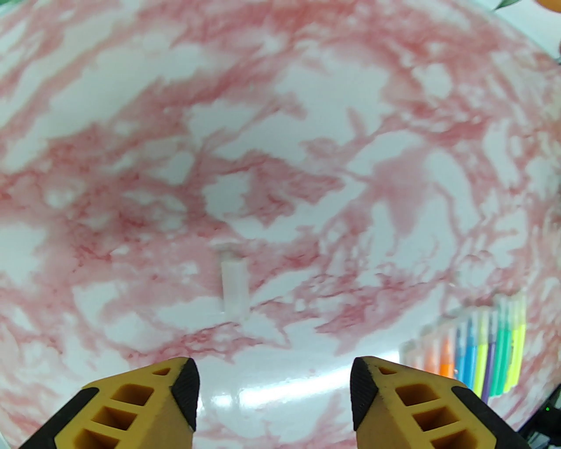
> Can you tell me which is farther away, point (102, 165) or point (144, 378)?
(A) point (102, 165)
(B) point (144, 378)
A
> Can you tell if point (388, 65) is closer to the camera than point (156, 95)?
(A) Yes
(B) No
B
> If you stretched a string from point (388, 65) straight to point (102, 165), how long would it be?
(A) 0.369 m
(B) 0.229 m
(C) 0.088 m
(D) 0.142 m
B
> Check whether the distance from the camera to point (111, 339) is below 0.09 m.
(A) No
(B) Yes
A
> i need the depth for point (342, 213)
(A) 0.193 m
(B) 0.421 m
(C) 0.918 m
A
> From this vantage point, how far off is point (137, 283)?
(A) 0.169 m
(B) 0.269 m
A
